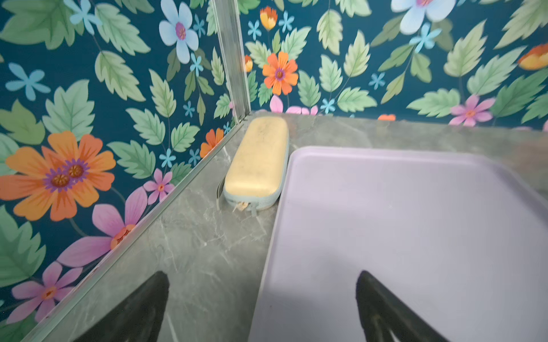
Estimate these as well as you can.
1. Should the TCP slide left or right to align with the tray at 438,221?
Right.
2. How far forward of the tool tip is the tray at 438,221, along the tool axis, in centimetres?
9.5 cm.
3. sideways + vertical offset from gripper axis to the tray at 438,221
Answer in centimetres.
Right 18.8 cm, down 4.5 cm.
